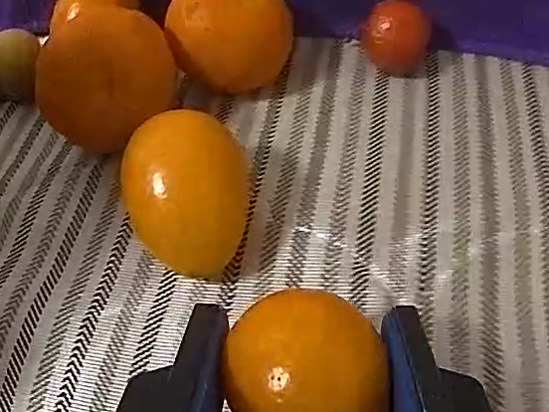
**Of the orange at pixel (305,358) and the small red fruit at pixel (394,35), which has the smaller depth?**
The orange.

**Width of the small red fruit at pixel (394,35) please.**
2.0 cm.

